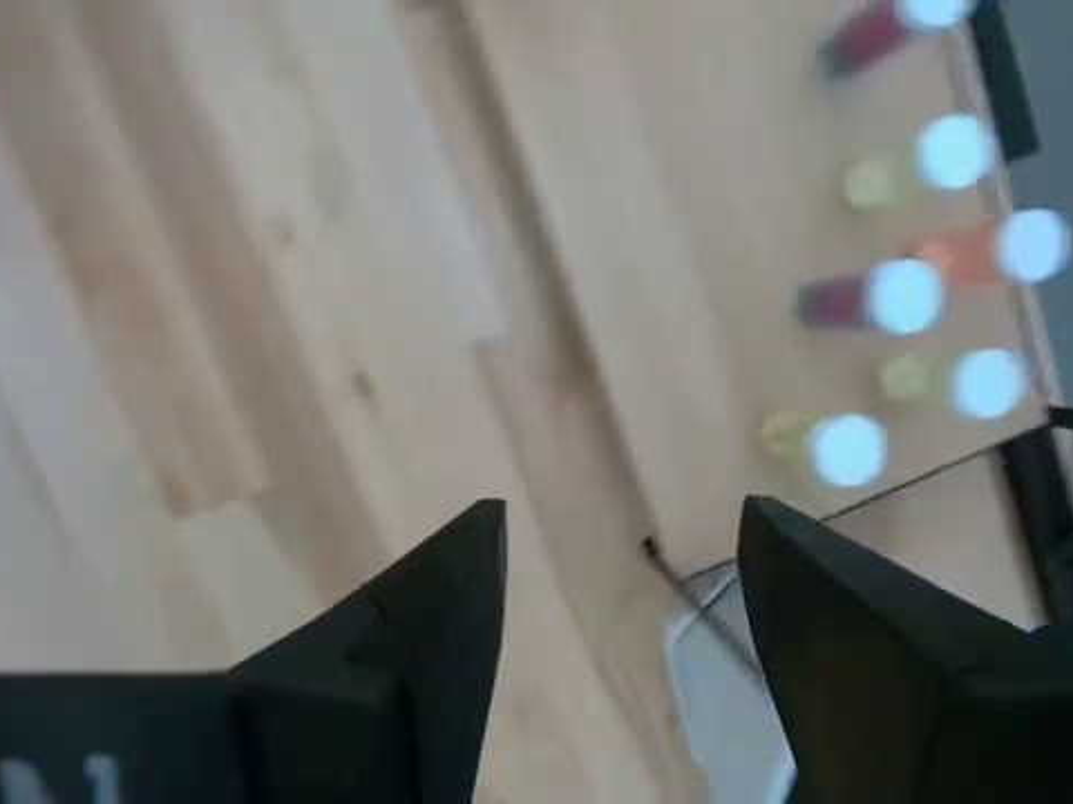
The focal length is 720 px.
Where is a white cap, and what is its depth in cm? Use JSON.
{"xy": [1031, 242], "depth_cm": 26.5}
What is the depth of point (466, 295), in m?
0.341
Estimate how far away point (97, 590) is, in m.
0.326
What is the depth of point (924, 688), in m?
0.059
